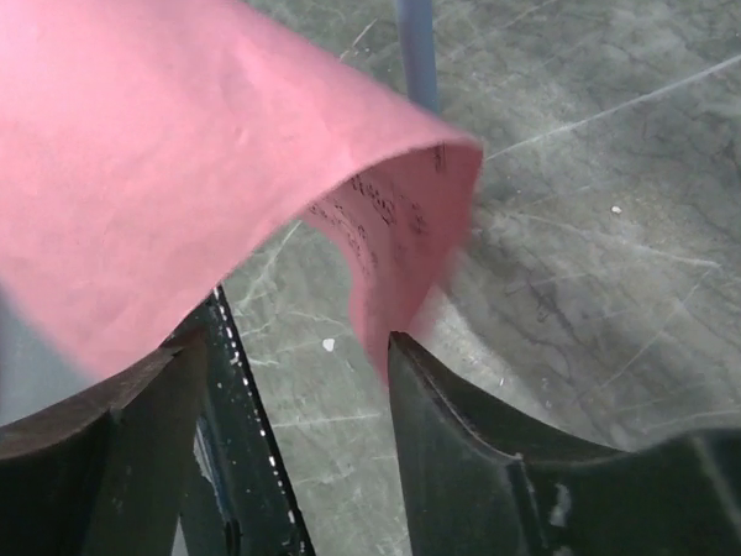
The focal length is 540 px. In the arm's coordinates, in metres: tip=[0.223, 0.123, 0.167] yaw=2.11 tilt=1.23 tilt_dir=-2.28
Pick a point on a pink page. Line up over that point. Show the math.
Pink page: pixel (131, 125)
Spot straight below the gripper: (518, 370)
Offset right in the picture ≈ -0.013 m
Offset up in the picture ≈ 0.053 m
Picture right, in the arm's axes = (cos(yaw), sin(yaw)) = (cos(2.11), sin(2.11)) = (-0.513, 0.858)
Picture up, in the arm's axes = (-sin(yaw), cos(yaw)) = (-0.858, -0.513)
Move = offset right · picture right + offset up · picture up = -0.013 · (-0.513, 0.858) + 0.053 · (-0.858, -0.513) = (-0.039, -0.038) m
New position = tip + move = (0.223, 0.123) + (-0.039, -0.038) = (0.184, 0.085) m
Distance to move = √((-0.039)² + (-0.038)²) = 0.054 m
Lined up to begin with (within 0.02 m)? 0.054 ≥ 0.02, so no
